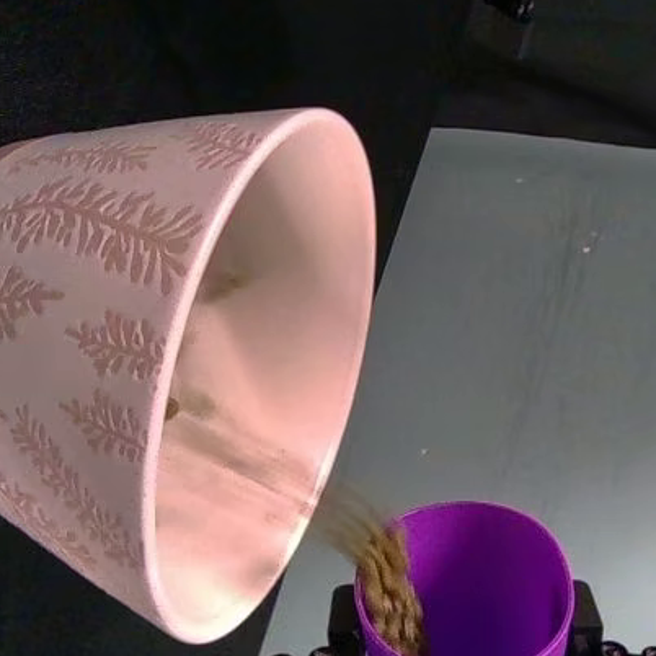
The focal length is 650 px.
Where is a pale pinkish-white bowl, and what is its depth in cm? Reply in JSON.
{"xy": [56, 268], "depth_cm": 11.5}
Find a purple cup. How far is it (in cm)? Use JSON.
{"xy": [488, 567], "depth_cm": 16.4}
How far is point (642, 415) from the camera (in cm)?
78.1
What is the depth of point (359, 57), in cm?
37.6
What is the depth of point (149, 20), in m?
0.190
